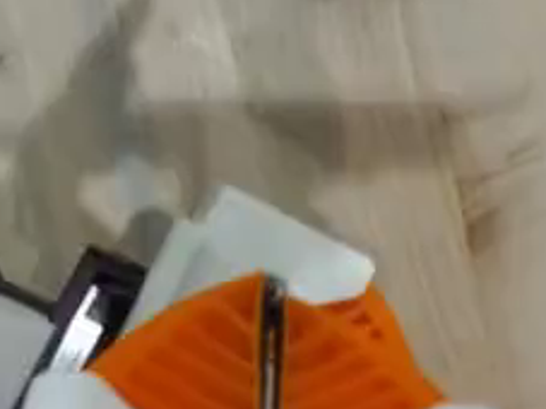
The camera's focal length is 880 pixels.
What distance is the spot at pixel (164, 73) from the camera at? 426 mm
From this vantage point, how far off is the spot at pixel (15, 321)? 230 mm
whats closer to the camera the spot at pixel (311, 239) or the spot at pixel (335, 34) the spot at pixel (311, 239)
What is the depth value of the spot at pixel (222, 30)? 426 mm
